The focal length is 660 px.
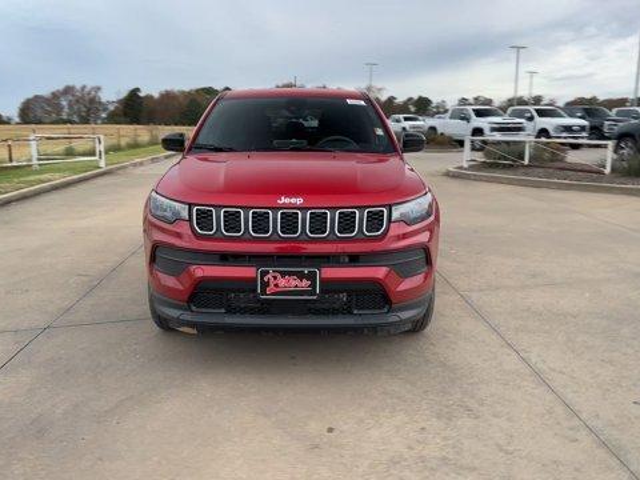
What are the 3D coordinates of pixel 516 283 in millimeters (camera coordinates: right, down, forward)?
(1750, 386, 5994)

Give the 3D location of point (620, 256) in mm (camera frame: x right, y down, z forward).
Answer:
(3129, 174, 7063)

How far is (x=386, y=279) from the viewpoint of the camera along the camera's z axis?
371cm

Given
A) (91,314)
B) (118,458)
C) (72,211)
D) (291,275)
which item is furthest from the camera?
(72,211)

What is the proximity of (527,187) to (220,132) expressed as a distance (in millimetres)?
9679

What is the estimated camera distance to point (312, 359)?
13.8 ft

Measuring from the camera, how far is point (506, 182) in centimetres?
1421

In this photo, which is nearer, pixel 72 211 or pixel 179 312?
pixel 179 312

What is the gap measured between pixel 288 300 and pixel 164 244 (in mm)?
811

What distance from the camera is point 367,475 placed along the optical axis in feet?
9.64

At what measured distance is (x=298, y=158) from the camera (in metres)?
4.54

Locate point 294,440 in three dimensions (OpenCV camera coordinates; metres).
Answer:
(-0.13, 0.98, 3.22)

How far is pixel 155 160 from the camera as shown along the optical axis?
22517 mm

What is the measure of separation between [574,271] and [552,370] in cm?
258

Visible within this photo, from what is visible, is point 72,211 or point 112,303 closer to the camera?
point 112,303

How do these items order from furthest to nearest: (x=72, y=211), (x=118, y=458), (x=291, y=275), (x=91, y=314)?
(x=72, y=211) > (x=91, y=314) > (x=291, y=275) > (x=118, y=458)

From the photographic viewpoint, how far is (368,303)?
148 inches

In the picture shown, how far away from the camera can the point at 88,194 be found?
12.6 m

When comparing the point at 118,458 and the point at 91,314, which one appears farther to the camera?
the point at 91,314

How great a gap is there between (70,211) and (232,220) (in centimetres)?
750

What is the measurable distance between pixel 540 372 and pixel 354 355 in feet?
3.73

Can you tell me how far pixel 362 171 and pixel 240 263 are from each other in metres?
1.05

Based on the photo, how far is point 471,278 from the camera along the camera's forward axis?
6.16m
